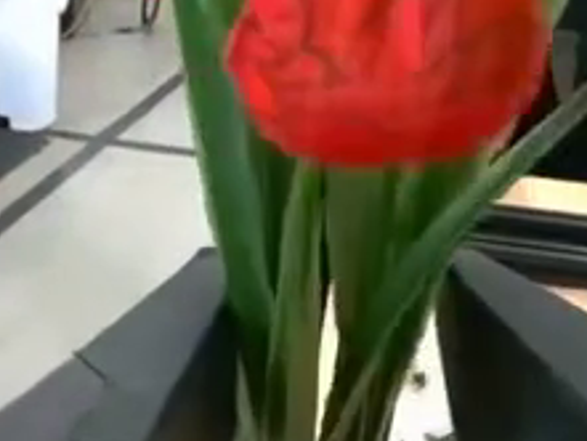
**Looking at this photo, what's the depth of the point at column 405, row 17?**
Its depth is about 0.072 meters.

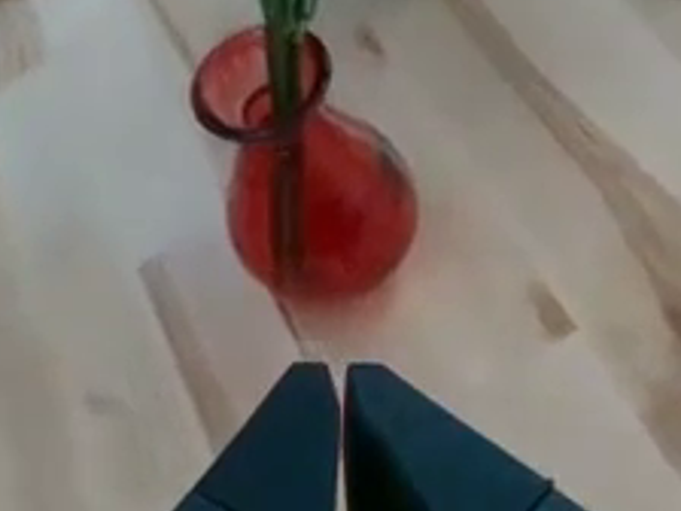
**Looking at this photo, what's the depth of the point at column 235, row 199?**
Its depth is about 0.317 meters.

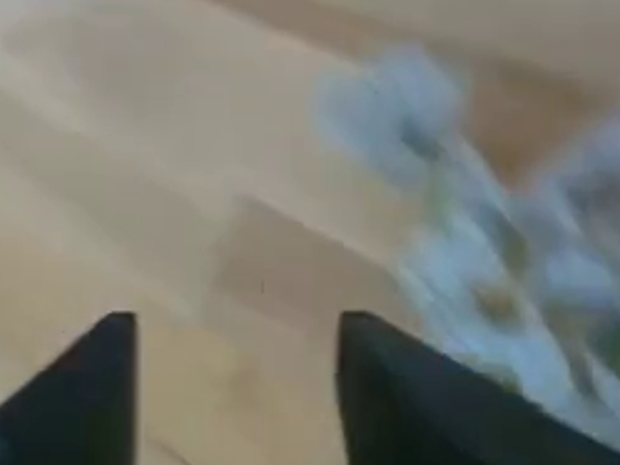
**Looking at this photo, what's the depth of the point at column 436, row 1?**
Its depth is about 0.183 meters.

